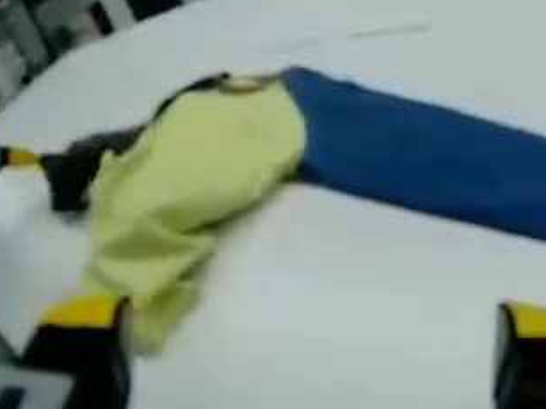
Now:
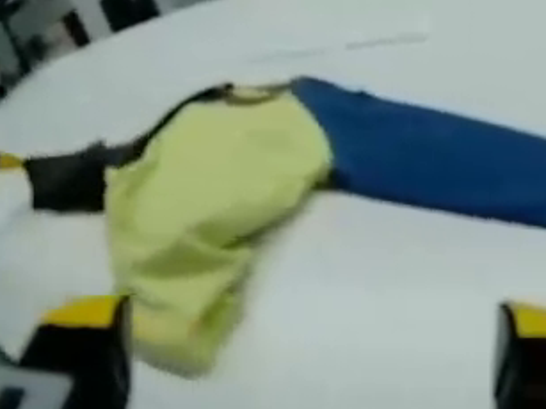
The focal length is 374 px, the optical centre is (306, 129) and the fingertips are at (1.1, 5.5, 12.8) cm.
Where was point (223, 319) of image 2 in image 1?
[176, 303]
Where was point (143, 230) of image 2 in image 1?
[120, 216]
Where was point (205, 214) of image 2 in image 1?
[170, 199]
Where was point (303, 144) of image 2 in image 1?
[282, 135]
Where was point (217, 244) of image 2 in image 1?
[178, 229]
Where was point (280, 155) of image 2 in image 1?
[259, 145]
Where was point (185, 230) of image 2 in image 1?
[147, 214]
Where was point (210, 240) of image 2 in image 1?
[171, 225]
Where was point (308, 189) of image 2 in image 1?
[276, 180]
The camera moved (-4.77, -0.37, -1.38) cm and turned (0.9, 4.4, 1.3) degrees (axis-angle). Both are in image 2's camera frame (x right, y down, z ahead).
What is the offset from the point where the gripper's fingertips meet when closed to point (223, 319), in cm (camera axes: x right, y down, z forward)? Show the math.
In image 1: (176, 303)
Lens distortion: too large to triangulate
Depth ≈ 24.7 cm
Right of the camera ≈ -6.2 cm
Down from the camera ≈ 14.1 cm
From the fingertips = (right, down, depth) - fingertips = (-6.2, 14.1, 24.7) - (1.1, 5.5, 12.8) = (-7.3, 8.6, 11.9) cm
Between the fingers? no
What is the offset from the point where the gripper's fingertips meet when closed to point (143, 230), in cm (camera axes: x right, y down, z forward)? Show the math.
In image 1: (120, 216)
Lens distortion: too large to triangulate
Depth ≈ 32.7 cm
Right of the camera ≈ -15.8 cm
Down from the camera ≈ 9.7 cm
From the fingertips = (right, down, depth) - fingertips = (-15.8, 9.7, 32.7) - (1.1, 5.5, 12.8) = (-16.9, 4.2, 19.9) cm
Between the fingers? no
